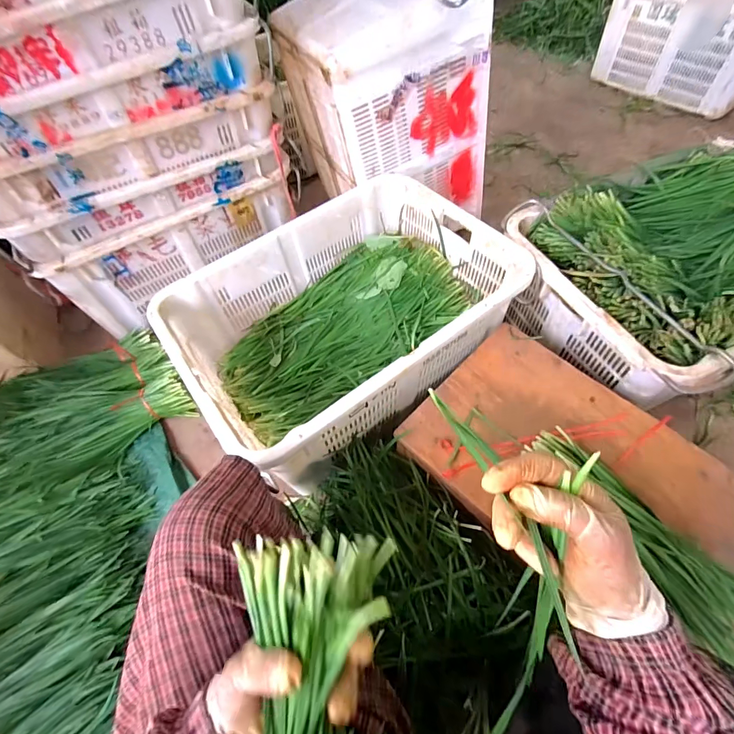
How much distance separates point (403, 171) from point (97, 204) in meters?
0.698

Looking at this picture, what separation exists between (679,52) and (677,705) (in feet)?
6.921

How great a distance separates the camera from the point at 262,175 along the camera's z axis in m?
0.960

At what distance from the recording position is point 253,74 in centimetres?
80.7

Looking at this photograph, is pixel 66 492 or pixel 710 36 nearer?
pixel 66 492

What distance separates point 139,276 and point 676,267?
3.914 feet

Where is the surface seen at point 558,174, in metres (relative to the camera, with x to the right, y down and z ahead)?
(0.692, -0.697, 1.402)

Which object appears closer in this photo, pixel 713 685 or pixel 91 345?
pixel 713 685

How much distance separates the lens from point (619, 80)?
166.7 cm

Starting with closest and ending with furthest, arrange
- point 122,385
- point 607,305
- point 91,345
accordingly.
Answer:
point 607,305 < point 122,385 < point 91,345

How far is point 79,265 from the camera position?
866mm

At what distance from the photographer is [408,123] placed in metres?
0.902

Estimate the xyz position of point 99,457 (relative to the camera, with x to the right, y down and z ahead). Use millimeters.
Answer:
(-634, 214, 919)

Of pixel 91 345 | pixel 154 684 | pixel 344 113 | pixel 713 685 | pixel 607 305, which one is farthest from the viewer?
pixel 91 345

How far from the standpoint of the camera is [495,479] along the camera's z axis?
10.71 inches

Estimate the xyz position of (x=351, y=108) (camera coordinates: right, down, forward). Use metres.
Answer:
(-0.033, -0.550, 0.825)

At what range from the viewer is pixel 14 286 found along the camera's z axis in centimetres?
105.3

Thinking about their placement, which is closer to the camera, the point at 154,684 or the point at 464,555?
the point at 154,684

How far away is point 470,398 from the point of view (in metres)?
0.689

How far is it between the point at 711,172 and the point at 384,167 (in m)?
0.716

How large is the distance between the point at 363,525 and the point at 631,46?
2.100 metres

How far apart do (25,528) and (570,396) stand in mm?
1110

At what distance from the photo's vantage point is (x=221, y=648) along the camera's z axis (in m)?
0.371
